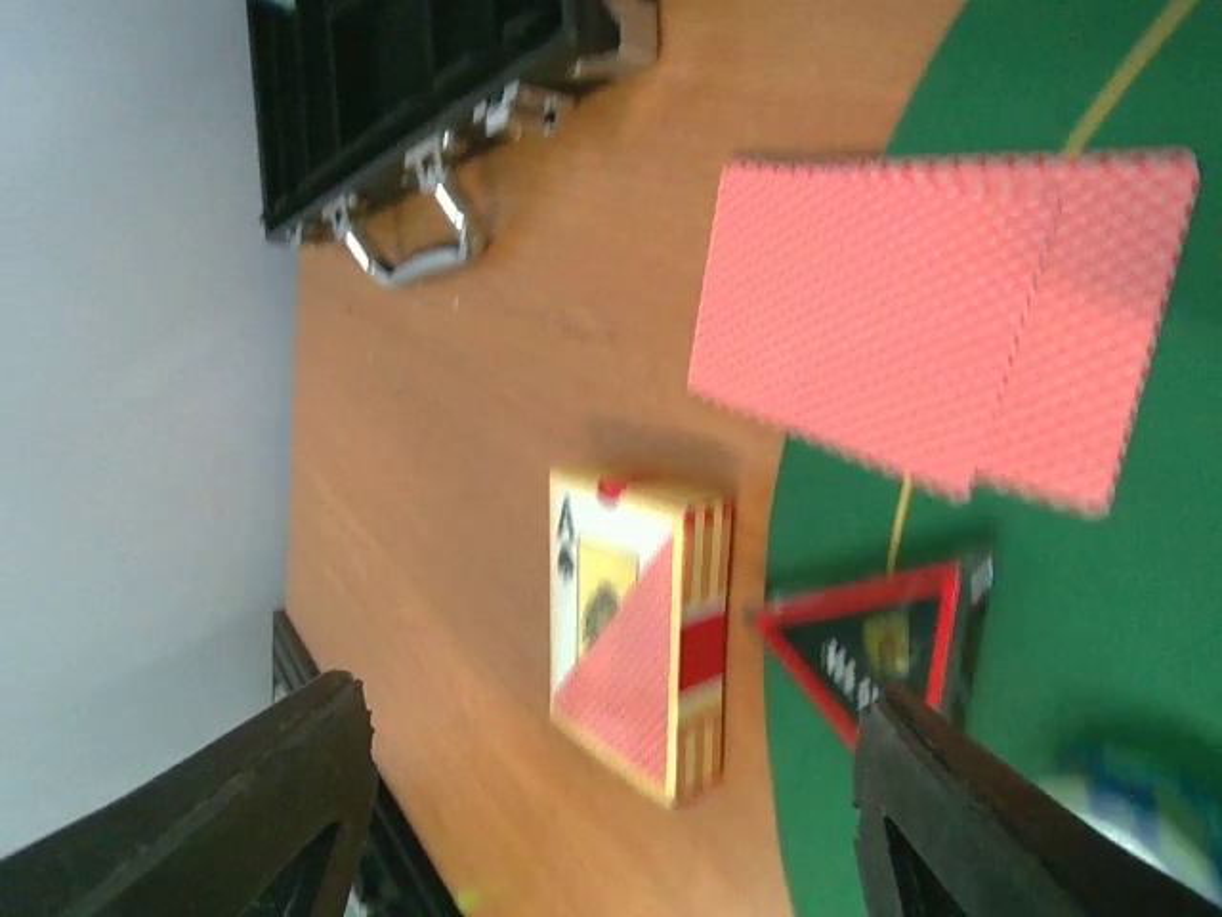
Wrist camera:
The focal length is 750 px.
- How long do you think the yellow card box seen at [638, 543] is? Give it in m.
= 0.095
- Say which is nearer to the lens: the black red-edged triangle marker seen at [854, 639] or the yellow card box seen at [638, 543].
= black red-edged triangle marker
